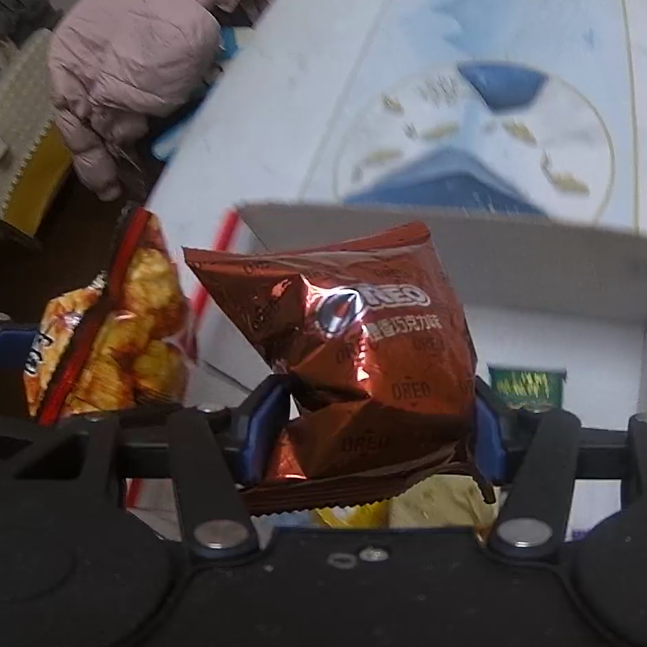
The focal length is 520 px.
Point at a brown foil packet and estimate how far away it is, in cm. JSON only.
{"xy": [364, 320], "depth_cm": 11.6}
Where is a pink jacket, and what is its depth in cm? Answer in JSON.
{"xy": [138, 43], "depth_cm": 92.4}
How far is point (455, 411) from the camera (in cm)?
11.6
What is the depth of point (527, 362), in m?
0.334
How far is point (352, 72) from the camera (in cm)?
53.3
